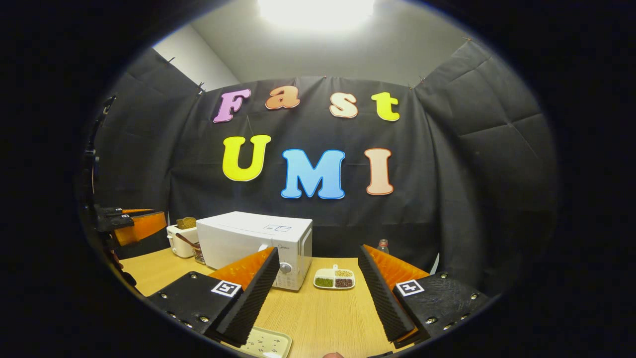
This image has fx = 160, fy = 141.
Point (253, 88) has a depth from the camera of 973 millimeters.
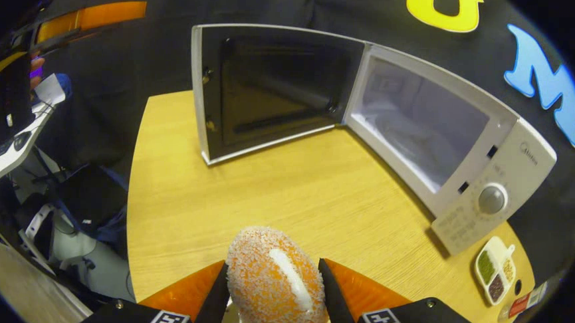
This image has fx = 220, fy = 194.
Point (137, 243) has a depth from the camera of 201 millimeters.
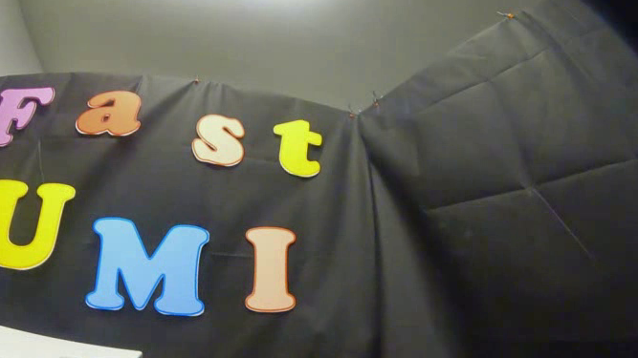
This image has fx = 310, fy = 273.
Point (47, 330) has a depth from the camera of 489 millimeters.
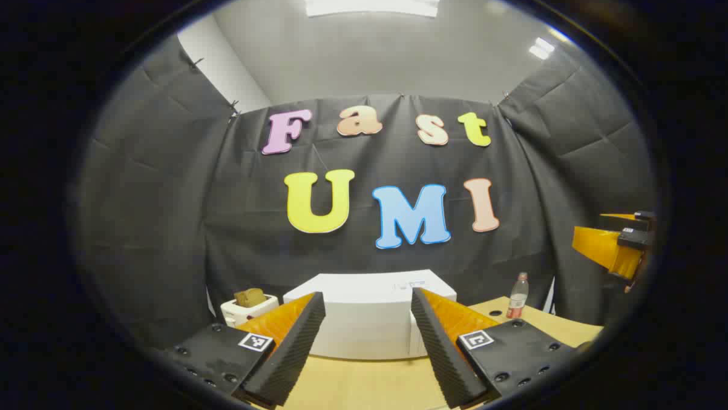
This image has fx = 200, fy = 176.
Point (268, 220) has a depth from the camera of 869 millimeters.
